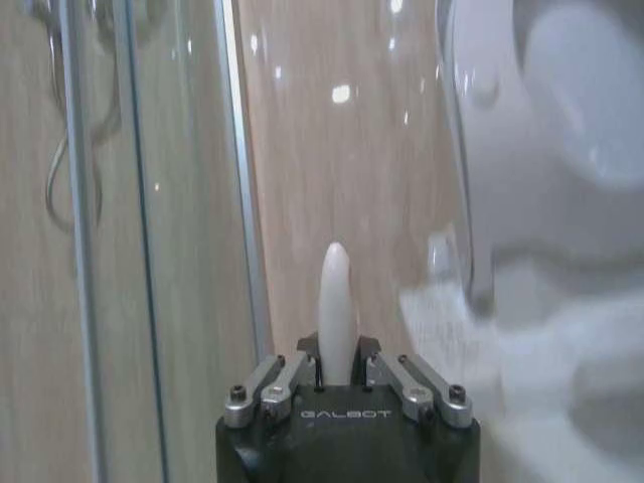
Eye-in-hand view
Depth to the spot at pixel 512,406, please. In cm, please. 31.5
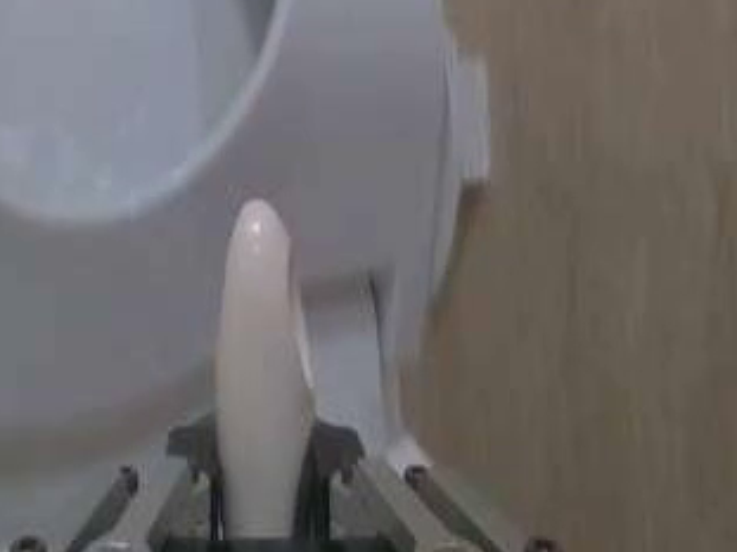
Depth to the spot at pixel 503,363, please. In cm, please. 79.0
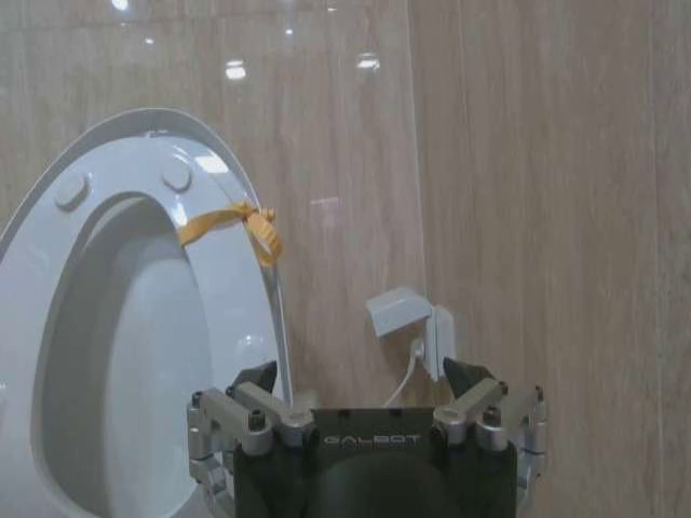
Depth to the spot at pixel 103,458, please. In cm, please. 45.1
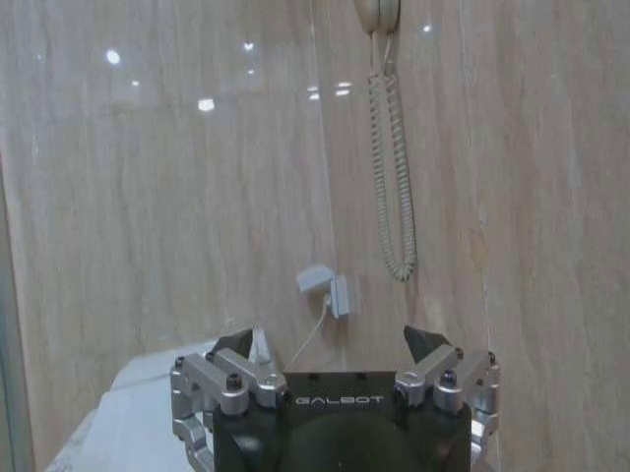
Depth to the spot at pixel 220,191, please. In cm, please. 95.1
